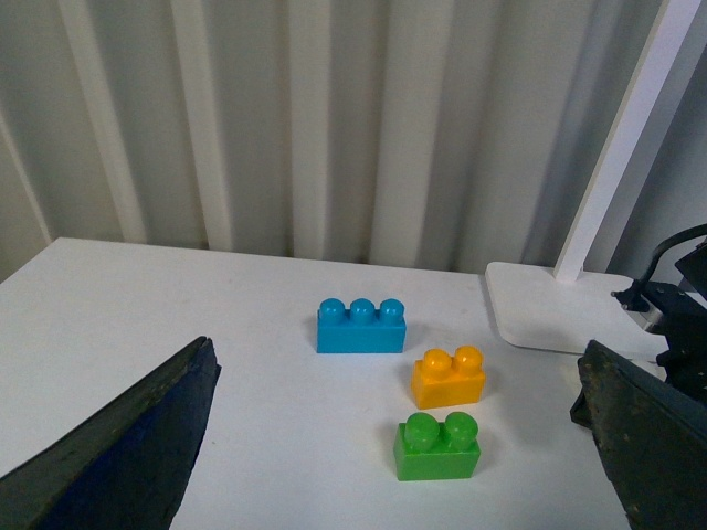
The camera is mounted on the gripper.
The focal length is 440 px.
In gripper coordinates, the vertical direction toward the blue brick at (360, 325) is down.
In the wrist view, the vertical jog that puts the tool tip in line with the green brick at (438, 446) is 236 mm down.
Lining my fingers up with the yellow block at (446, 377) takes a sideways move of 79 mm right.
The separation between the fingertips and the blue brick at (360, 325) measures 378 mm.
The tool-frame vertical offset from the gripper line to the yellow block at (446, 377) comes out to 230 mm down.
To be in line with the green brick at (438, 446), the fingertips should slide 59 mm right.
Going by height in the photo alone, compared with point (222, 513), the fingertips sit higher.
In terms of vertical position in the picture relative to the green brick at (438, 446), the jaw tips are further up.
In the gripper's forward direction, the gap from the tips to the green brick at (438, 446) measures 160 mm.
